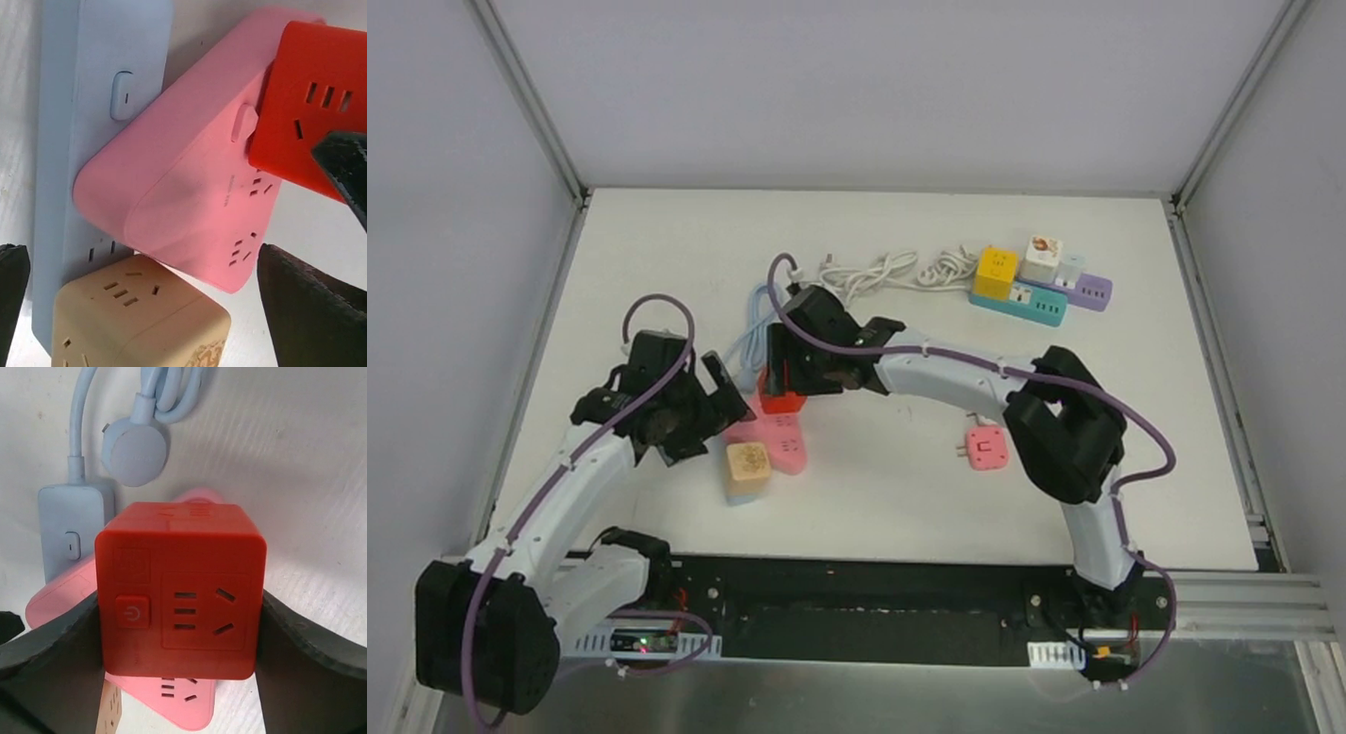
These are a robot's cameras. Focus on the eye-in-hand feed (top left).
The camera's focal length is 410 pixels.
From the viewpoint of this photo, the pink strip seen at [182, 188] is 6.3 inches away.
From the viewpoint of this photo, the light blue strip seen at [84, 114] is 6.0 inches away.
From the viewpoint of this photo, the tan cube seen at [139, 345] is 5.7 inches away.
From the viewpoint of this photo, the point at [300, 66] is 6.3 inches away.
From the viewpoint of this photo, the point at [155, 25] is 6.2 inches away.
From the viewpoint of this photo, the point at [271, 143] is 6.8 inches away.
